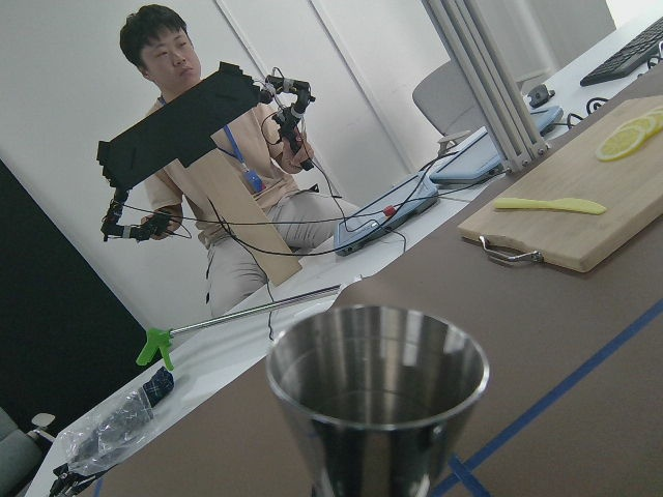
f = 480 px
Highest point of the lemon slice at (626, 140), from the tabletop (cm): 3
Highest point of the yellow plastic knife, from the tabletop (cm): 3
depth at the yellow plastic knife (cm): 55
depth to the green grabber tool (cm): 121
